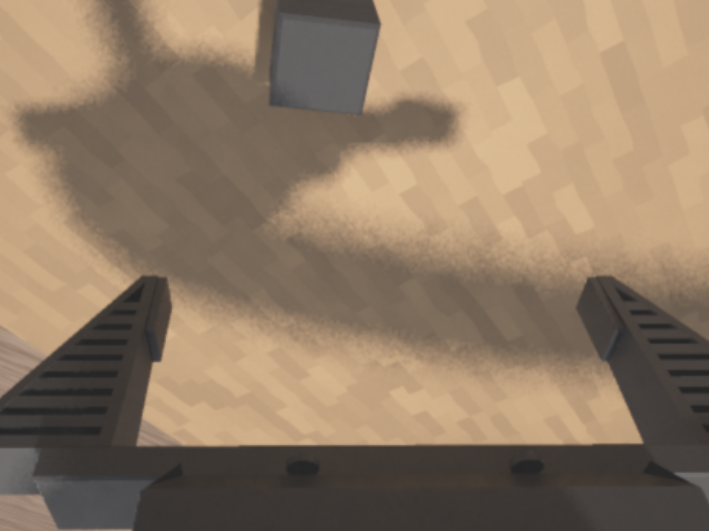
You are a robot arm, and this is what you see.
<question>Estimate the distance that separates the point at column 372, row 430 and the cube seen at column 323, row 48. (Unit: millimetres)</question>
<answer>275</answer>
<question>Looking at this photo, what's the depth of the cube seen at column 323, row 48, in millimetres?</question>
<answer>199</answer>
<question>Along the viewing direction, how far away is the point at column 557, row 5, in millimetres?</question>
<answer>232</answer>
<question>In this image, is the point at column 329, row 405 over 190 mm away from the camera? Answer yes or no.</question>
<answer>yes</answer>
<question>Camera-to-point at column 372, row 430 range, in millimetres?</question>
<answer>410</answer>
